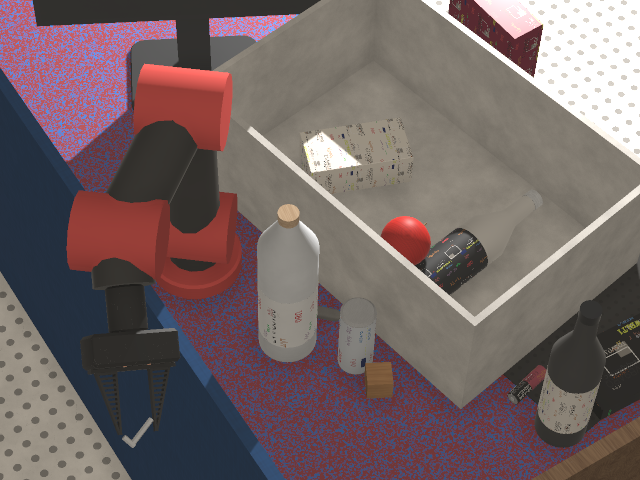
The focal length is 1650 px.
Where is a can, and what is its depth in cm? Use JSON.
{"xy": [356, 335], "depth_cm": 238.6}
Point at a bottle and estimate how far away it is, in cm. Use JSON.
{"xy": [287, 287], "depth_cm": 233.0}
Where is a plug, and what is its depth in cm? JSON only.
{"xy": [328, 313], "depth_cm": 252.4}
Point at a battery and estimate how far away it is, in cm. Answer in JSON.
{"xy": [527, 385], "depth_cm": 244.4}
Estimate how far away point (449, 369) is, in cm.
239.7
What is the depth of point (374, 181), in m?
2.673
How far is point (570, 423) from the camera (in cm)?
235.0
